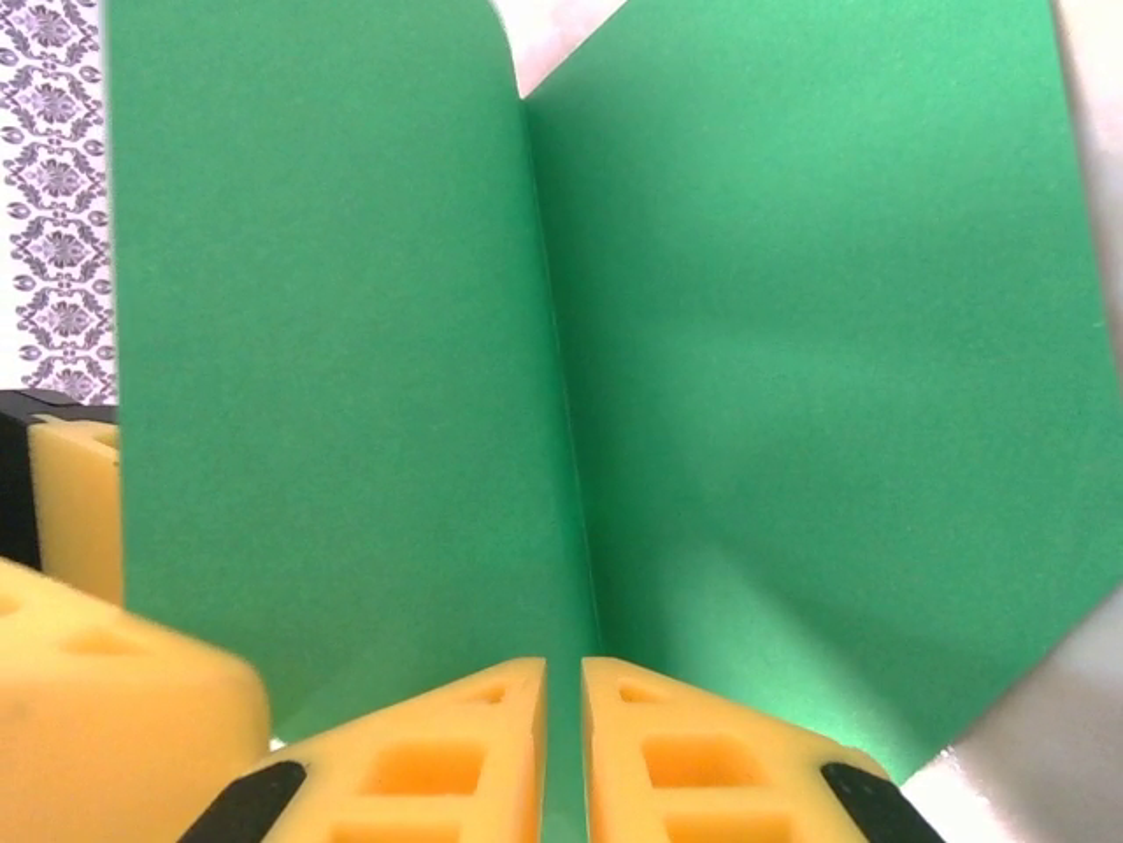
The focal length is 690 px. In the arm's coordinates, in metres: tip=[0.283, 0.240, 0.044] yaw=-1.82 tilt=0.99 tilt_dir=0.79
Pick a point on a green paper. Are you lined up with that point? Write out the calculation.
Green paper: at (816, 227)
Where the gripper would land if it went straight down: (718, 644)
Error right in the picture ≈ 0.020 m
Error up in the picture ≈ 0.063 m
Picture right, in the arm's axes = (cos(yaw), sin(yaw)) = (cos(-1.82), sin(-1.82)) = (-0.247, -0.969)
Picture up, in the arm's axes = (-sin(yaw), cos(yaw)) = (0.969, -0.247)
Move = error right × picture right + error up × picture up = 0.020 × (-0.247, -0.969) + 0.063 × (0.969, -0.247) = (0.056, -0.035) m
Goal = tip + move = (0.283, 0.240) + (0.056, -0.035) = (0.339, 0.205) m
Length of the move = √(0.056² + (-0.035)²) = 0.066 m
Lined up (within 0.02 m)? 0.066 ≥ 0.02, so no
